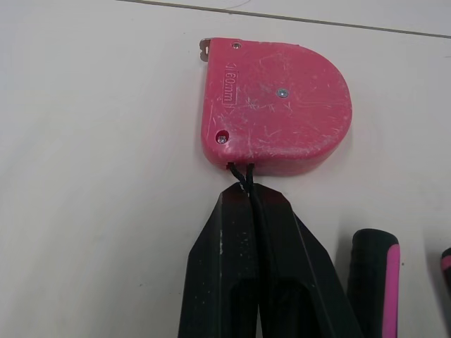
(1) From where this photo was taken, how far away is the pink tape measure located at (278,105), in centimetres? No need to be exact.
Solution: 10 centimetres
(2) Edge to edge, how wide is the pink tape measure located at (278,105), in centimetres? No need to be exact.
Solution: 6 centimetres
